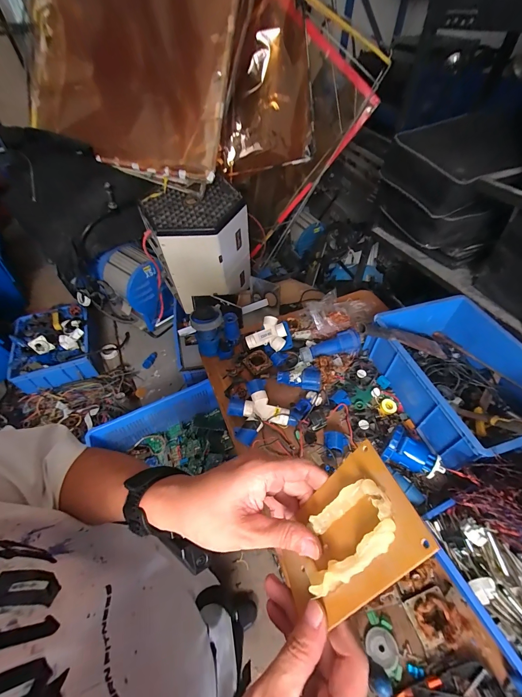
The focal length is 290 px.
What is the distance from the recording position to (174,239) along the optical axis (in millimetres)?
1294

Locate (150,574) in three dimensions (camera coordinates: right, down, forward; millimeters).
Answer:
(-135, 275, 353)

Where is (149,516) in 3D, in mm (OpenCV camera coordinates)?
(-95, 143, 247)

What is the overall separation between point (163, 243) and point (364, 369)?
1.020 metres

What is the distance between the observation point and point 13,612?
0.193m

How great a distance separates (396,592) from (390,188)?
1.271m

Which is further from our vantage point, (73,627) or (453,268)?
(453,268)

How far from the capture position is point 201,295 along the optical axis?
5.375ft

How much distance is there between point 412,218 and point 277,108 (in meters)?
1.078

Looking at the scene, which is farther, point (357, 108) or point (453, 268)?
point (357, 108)

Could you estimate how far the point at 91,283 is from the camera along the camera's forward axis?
5.865 feet

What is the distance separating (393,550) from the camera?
0.172 metres

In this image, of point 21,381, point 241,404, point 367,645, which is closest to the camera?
point 367,645

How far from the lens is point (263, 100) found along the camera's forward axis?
4.963ft

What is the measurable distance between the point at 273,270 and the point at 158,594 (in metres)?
1.881

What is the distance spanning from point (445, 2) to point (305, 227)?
4.705ft

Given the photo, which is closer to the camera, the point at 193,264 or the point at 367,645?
the point at 367,645

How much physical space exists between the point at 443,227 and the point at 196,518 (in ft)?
3.810

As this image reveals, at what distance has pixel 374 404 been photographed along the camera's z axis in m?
0.926

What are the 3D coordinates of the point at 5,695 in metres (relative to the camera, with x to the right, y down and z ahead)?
(-0.149, 0.202, 0.169)

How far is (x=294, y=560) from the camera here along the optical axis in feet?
0.747

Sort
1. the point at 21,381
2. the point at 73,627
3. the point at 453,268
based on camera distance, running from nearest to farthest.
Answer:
1. the point at 73,627
2. the point at 453,268
3. the point at 21,381

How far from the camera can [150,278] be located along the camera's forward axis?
1753mm
